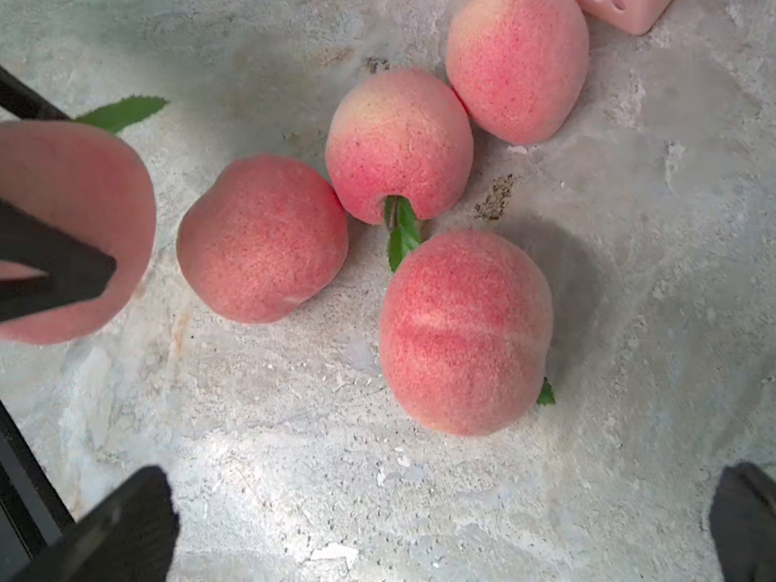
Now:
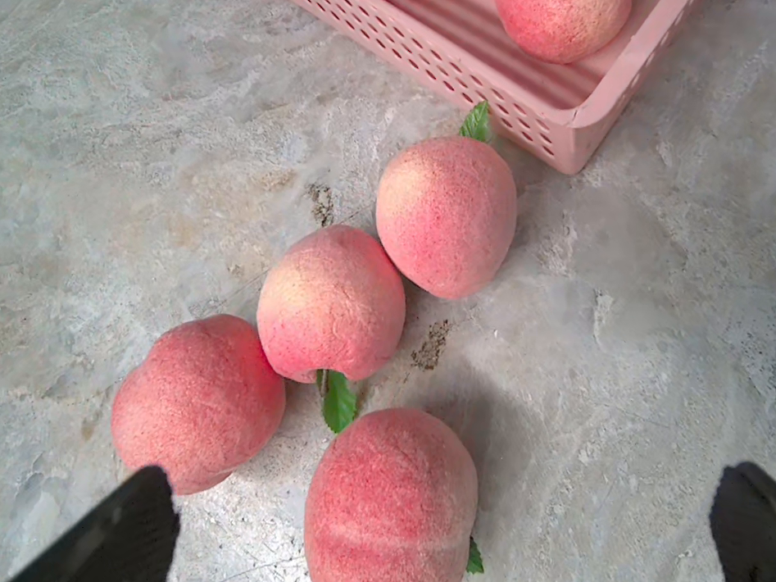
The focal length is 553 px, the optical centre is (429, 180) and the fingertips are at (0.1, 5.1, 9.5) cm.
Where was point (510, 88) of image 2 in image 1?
out of view
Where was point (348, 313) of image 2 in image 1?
[424, 132]
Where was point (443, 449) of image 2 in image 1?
[523, 259]
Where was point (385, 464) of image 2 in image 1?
[470, 258]
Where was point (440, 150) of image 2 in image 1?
out of view
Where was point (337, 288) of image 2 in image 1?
[413, 106]
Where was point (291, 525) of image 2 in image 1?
[352, 367]
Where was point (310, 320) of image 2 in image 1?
[387, 137]
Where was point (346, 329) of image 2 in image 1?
[422, 147]
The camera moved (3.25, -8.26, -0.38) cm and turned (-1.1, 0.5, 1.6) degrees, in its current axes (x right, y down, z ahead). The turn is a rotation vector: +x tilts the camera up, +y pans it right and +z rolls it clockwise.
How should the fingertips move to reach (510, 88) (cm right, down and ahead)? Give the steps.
Match in image 1: out of view, so can't triangulate
Estimated depth ≈ 25.5 cm
Right of the camera ≈ 3.8 cm
Down from the camera ≈ -4.0 cm
From the fingertips = (right, down, depth) - fingertips = (3.8, -4.0, 25.5) - (0.1, 5.1, 9.5) = (3.7, -9.1, 16.0) cm
Is that point where the fingertips would close? no
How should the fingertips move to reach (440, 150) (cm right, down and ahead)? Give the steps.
Match in image 1: out of view, so can't triangulate
Estimated depth ≈ 27.3 cm
Right of the camera = (x - centre x) · depth / focal length = (440 - 429) · 27.3 / 553 = 0.5 cm
Down from the camera = (y - centre y) · depth / focal length = (150 - 180) · 27.3 / 553 = -1.5 cm
From the fingertips = (right, down, depth) - fingertips = (0.5, -1.5, 27.3) - (0.1, 5.1, 9.5) = (0.4, -6.6, 17.8) cm
Is that point where the fingertips would close? no
